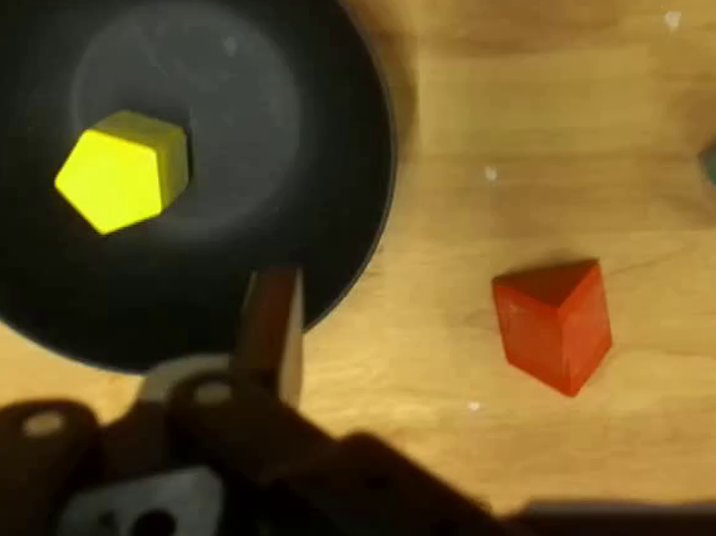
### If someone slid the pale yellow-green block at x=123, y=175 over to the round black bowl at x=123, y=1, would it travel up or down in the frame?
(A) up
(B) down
A

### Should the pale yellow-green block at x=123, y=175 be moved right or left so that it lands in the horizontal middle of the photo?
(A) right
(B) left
A

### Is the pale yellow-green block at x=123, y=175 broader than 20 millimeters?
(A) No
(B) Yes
B

